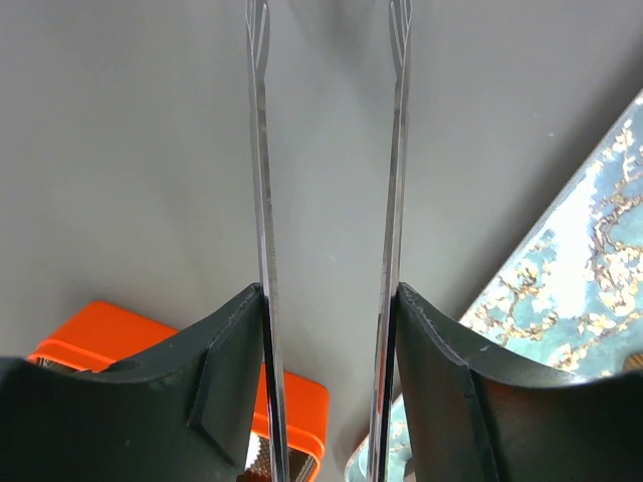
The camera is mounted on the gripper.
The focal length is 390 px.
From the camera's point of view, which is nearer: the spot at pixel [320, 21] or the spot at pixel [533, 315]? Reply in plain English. Between the spot at pixel [320, 21] and the spot at pixel [533, 315], the one that comes first in depth is the spot at pixel [320, 21].
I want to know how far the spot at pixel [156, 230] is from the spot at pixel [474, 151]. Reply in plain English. A string stretched from the spot at pixel [156, 230] to the spot at pixel [474, 151] would measure 211 millimeters.
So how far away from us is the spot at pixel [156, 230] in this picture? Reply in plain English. Measured from the camera, the spot at pixel [156, 230] is 266 millimeters away.
